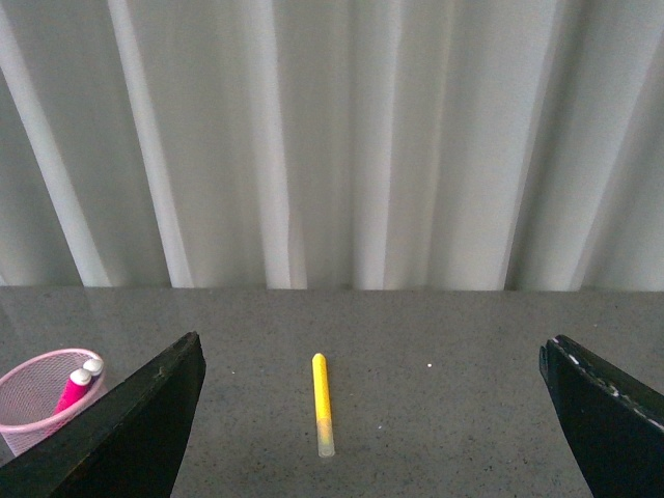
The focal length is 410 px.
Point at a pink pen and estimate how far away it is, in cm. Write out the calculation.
Position in the image: (77, 384)
Endpoints: (66, 408), (85, 370)
Span in the image = √((85 - 66)² + (408 - 370)²) = 42 px
Real span ≈ 3.7 cm
Depth = focal length · real span / span in the image = 410 · 3.7 / 42 = 36.1 cm
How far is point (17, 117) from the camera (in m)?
0.55
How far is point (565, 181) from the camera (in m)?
0.59
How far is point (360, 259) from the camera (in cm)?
66.3
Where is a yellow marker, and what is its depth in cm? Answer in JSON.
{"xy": [324, 414], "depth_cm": 43.4}
